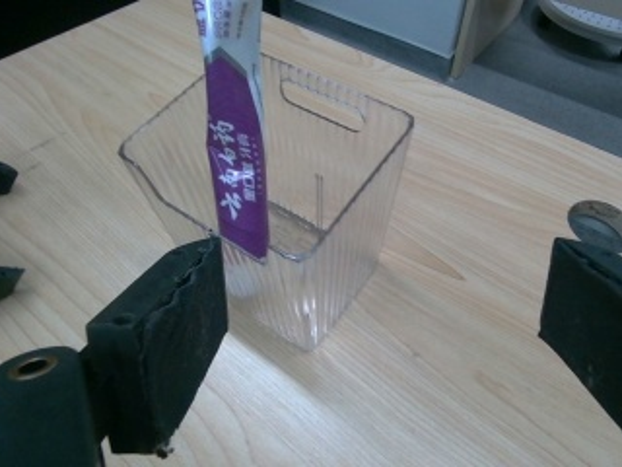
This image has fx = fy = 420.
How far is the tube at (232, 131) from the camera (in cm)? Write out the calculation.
Real size ≈ 2.7 cm
Edge pixels: (207, 132), (261, 130)
Size in pixels = √((261 - 207)² + (132 - 130)²) = 54 px
Depth = focal length × real size / size in pixels = 420 × 2.7 / 54 = 21.0 cm
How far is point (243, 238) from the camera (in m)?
0.235
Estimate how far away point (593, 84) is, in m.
1.425
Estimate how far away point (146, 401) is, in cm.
6.4
